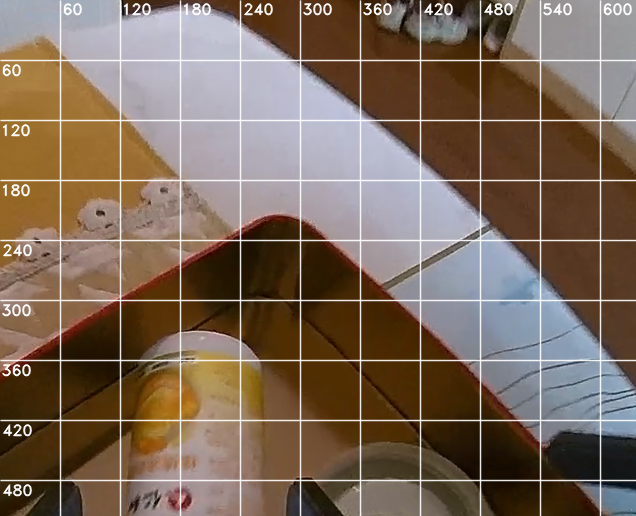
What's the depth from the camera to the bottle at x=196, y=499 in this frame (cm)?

17.6 centimeters

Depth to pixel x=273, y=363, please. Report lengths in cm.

27.1 centimeters

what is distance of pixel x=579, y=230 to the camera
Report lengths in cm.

151.9 centimeters

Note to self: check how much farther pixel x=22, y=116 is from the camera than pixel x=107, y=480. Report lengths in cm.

11.6 centimeters

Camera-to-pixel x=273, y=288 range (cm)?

26.4 centimeters

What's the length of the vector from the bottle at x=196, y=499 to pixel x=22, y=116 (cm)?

26.1 centimeters

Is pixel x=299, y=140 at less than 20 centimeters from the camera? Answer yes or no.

No

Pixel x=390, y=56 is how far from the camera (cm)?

184.0 centimeters

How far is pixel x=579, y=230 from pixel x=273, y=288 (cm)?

142.4 centimeters

